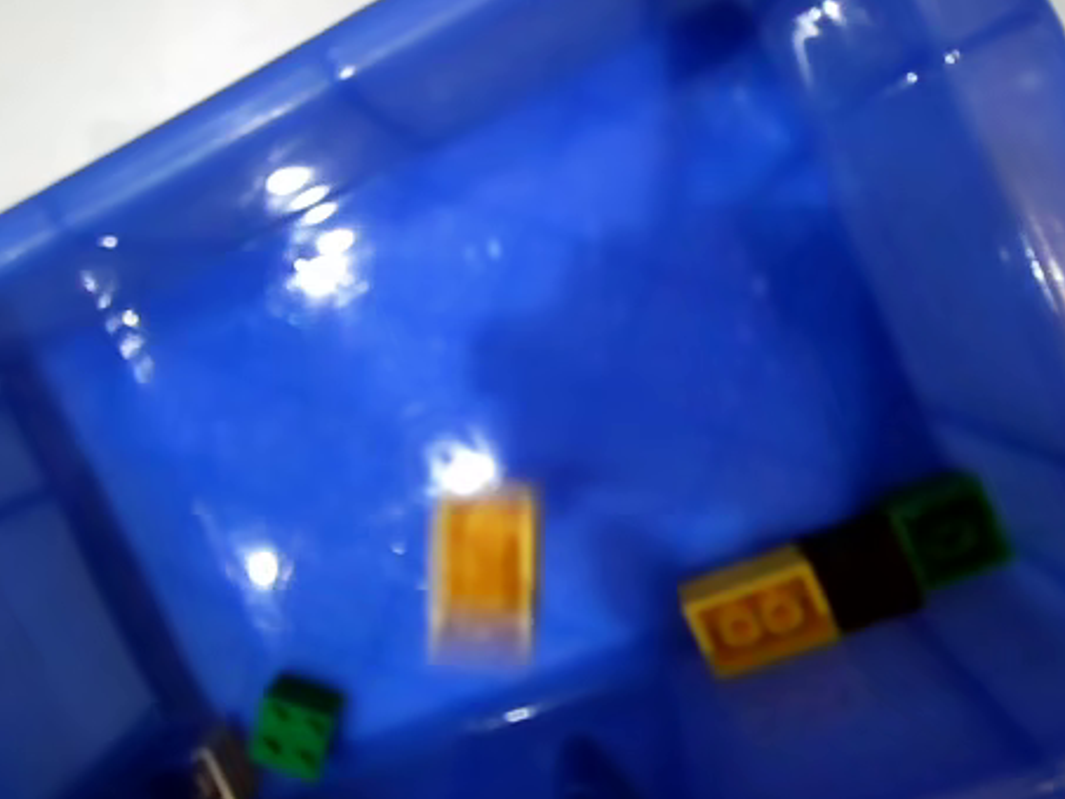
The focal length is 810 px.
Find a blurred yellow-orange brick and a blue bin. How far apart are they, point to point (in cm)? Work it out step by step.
Blurred yellow-orange brick: pixel (483, 572), depth ≈ 19.5 cm
Blue bin: pixel (1045, 280), depth ≈ 11.1 cm
Gap in the image plane ≈ 10.2 cm
Depth gap = 19.5 - 11.1 = 8.4 cm
Straight-line distance = √(gap in the image plane² + depth gap²) = √(10.2² + 8.4²) = 13.2 cm
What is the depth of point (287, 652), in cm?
20.7
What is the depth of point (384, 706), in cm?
20.6
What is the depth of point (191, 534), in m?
0.206
